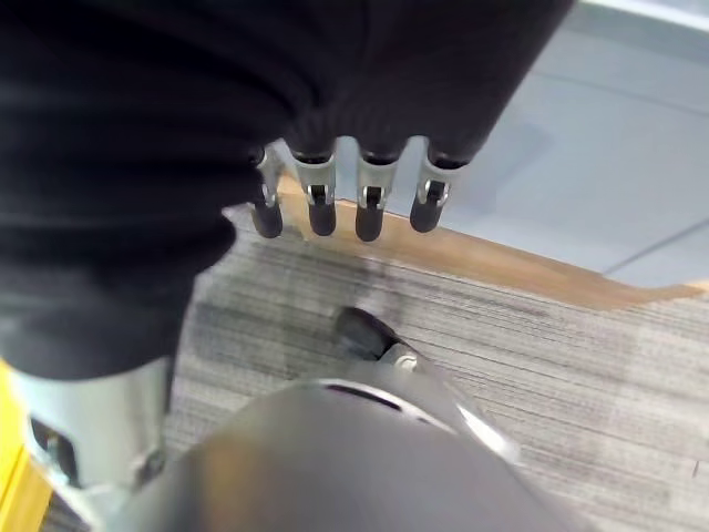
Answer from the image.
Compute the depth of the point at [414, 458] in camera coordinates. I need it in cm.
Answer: 11.8 centimetres
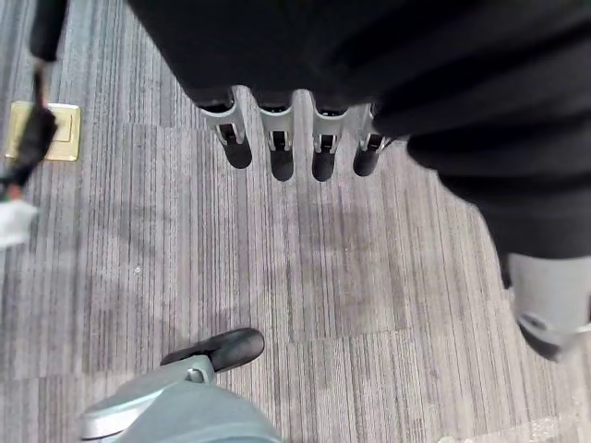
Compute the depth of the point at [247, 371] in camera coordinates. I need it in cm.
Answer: 57.6 centimetres
